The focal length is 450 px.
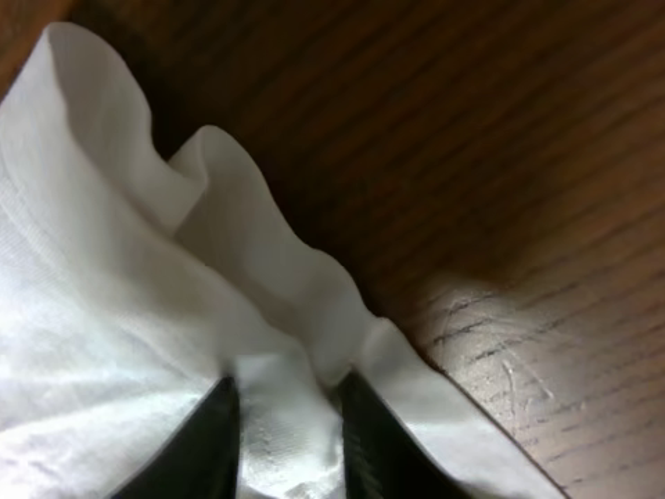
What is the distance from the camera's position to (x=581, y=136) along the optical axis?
0.243ft

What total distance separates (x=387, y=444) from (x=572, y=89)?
6.0 cm

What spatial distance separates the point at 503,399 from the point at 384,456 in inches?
1.61

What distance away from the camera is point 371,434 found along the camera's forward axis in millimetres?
70

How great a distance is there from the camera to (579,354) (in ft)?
0.29

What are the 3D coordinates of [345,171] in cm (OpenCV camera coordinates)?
(0.2, -1.4, 8.0)

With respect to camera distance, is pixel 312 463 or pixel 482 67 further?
pixel 312 463

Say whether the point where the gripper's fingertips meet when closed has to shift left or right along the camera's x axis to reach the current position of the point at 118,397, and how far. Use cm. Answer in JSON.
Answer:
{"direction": "left", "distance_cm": 3.7}

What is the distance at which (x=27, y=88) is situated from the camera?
0.232 feet

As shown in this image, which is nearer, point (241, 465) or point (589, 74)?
point (589, 74)

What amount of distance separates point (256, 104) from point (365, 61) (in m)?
0.02

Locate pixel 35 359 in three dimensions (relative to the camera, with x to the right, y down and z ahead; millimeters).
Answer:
(-65, 24, 92)

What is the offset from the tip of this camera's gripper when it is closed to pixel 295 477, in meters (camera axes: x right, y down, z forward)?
(0.001, 0.015, 0.003)

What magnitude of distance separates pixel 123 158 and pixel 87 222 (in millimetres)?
13

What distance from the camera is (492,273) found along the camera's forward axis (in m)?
0.08

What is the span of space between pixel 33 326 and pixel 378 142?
0.259 feet

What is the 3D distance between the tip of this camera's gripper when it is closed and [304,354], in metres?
0.02

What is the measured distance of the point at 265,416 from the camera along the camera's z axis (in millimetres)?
89

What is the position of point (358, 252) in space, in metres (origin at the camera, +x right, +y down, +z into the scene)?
(0.005, 0.001, 0.086)

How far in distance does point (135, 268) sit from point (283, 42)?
47mm

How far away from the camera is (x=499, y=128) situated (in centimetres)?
7.5

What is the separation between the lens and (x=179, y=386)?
0.295ft

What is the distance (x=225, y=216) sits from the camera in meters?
0.08
